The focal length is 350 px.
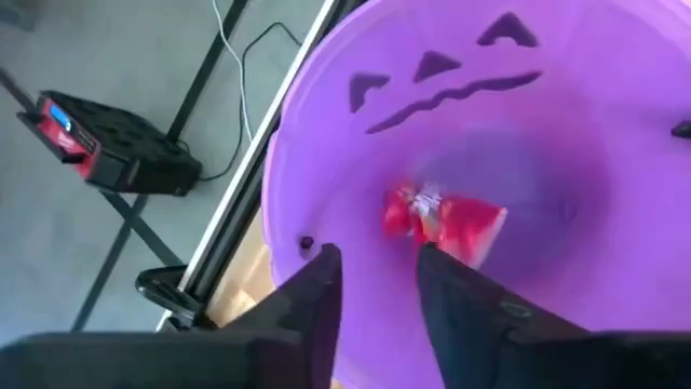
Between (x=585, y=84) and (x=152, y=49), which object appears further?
(x=152, y=49)

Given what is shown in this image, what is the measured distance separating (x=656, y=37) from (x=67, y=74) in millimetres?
2549

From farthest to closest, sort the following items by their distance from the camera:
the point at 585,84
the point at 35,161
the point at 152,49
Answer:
the point at 35,161 → the point at 152,49 → the point at 585,84

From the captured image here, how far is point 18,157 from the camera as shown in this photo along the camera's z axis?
206.7 cm

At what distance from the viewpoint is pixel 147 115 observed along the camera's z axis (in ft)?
5.420

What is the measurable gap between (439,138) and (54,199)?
2.362 m

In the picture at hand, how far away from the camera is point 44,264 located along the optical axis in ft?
6.262

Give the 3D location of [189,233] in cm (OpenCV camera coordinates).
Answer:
(-67.9, 15.4, 148.8)

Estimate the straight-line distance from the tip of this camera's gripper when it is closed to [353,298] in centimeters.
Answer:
8.1

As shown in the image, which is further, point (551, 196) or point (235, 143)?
point (235, 143)

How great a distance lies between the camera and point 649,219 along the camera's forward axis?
146 mm

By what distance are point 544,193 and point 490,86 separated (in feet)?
0.259

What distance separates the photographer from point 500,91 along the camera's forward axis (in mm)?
211

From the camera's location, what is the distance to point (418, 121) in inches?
9.36

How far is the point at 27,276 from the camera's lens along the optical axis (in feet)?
6.456

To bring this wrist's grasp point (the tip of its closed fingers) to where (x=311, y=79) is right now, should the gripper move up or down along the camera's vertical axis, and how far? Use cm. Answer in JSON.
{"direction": "up", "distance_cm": 7.4}

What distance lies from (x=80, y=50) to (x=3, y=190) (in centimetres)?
101.2

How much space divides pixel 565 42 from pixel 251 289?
0.295m

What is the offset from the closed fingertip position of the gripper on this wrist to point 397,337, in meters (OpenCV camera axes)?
(0.014, 0.051, 0.064)

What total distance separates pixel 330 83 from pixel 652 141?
5.46 inches

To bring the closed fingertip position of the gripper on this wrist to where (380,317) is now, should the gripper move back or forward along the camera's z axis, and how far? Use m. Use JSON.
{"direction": "forward", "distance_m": 0.073}

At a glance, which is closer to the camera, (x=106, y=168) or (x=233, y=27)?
(x=106, y=168)

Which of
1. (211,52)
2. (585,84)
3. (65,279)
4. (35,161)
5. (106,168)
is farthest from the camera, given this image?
(35,161)

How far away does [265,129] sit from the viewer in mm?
315

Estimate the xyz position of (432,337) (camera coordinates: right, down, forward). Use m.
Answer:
(0.022, 0.037, 0.092)

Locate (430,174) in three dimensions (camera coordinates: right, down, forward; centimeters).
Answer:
(6.0, -1.7, 25.6)

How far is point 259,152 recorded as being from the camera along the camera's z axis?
315mm
